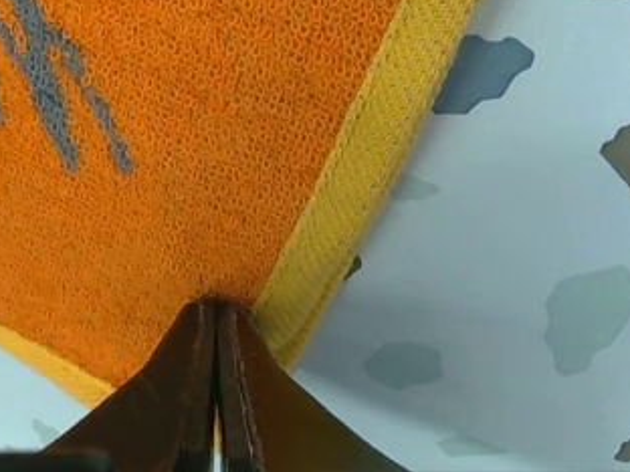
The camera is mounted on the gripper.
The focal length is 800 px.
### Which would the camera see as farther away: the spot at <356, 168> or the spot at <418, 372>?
spot at <418, 372>

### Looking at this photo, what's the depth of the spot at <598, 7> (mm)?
109

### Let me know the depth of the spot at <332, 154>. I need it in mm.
122

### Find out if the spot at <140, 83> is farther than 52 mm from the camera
Yes

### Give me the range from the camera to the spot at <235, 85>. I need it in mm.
121

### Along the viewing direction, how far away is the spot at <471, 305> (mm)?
136

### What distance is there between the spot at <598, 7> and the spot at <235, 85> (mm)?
52

